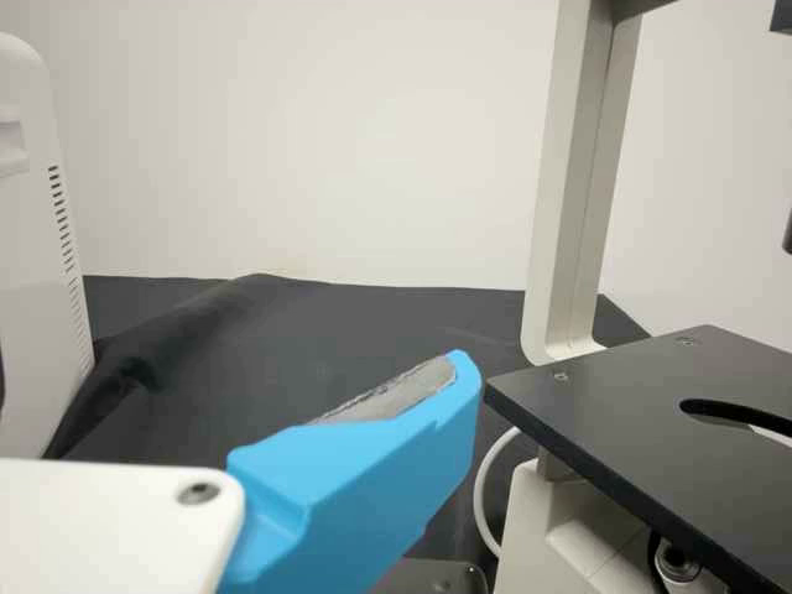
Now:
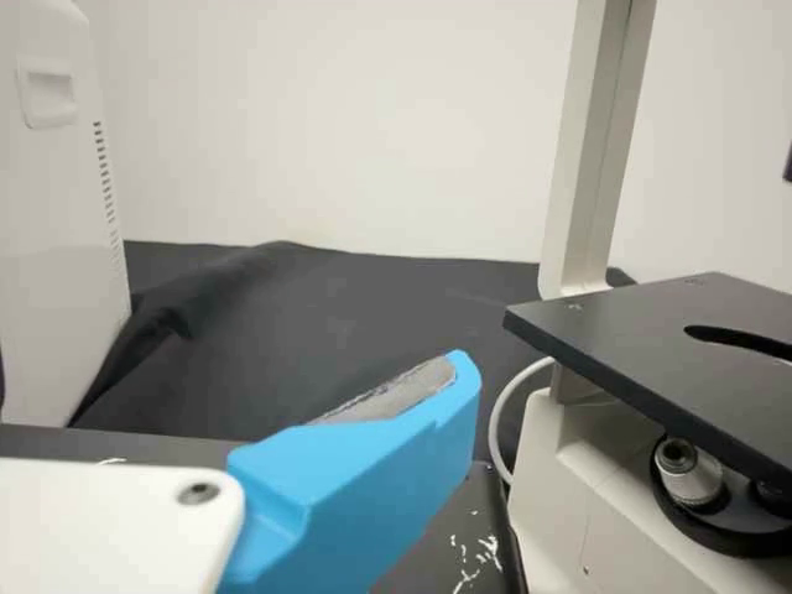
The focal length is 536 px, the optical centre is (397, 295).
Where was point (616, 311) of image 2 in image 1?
[606, 380]
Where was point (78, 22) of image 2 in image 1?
[32, 65]
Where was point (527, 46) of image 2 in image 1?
[506, 76]
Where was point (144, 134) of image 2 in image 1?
[116, 168]
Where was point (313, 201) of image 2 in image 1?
[293, 233]
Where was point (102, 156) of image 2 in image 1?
[58, 202]
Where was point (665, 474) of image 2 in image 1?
[666, 581]
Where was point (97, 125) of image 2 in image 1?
[53, 169]
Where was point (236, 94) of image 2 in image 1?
[212, 127]
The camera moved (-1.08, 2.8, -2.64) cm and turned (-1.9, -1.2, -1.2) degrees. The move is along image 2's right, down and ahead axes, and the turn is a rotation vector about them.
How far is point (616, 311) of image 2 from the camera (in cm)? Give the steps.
Same point in image 1: (606, 380)
Lens distortion: small
With the camera's turn undone = (606, 380) rotated by (1.9, 1.2, 1.2) degrees = (616, 367)
Disparity in y = 367 - 311 = 56 px
Pixels from centre = 367 - 295 = 72 px
Depth = (focal length · move down - pixels from centre · move ahead) / disparity = (536 · 2.8 - 72 · (-2.64)) / 56 = (1500.8 - (-190.08)) / 56 = 1690.88 / 56 = 30.2 cm
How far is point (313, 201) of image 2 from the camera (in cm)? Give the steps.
Same point in image 1: (293, 233)
Lens distortion: small
With the camera's turn undone = (293, 233) rotated by (1.9, 1.2, 1.2) degrees = (306, 213)
Disparity in y = 213 - 201 = 12 px
Pixels from centre = 213 - 295 = -82 px
Depth = (focal length · move down - pixels from centre · move ahead) / disparity = (536 · 2.8 - (-82) · (-2.64)) / 12 = (1500.8 - 216.48) / 12 = 1284.32 / 12 = 107.0 cm
